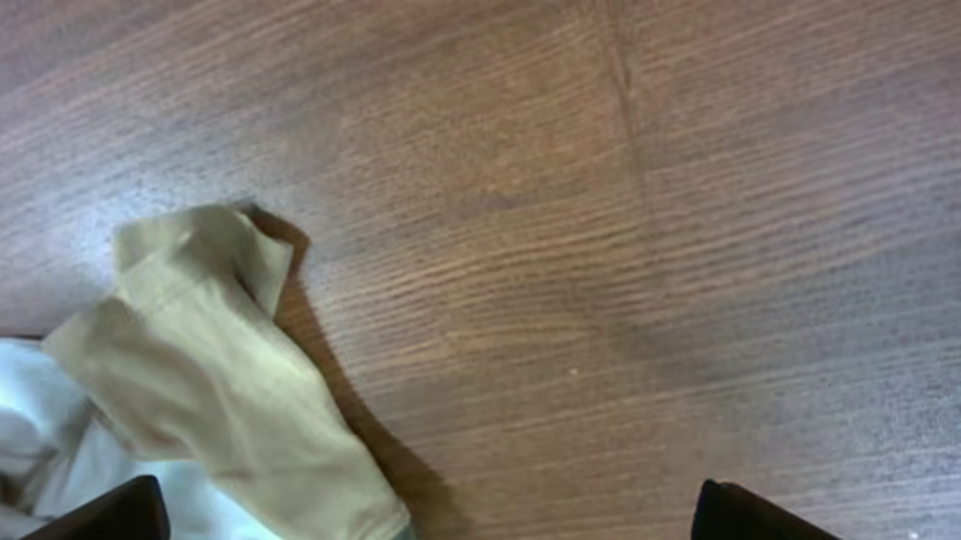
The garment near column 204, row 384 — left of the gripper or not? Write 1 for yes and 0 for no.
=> 1
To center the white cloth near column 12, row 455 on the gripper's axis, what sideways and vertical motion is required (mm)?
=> Move 193 millimetres left and 91 millimetres down.
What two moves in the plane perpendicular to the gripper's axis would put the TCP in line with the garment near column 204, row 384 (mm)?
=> You'd move 89 millimetres left and 41 millimetres down.
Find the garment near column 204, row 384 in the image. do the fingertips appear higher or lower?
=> The fingertips are lower in the image.
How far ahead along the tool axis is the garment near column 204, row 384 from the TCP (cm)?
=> About 10.1 centimetres along the axis.
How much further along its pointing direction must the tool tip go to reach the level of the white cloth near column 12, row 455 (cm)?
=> That'd be 12.0 centimetres.
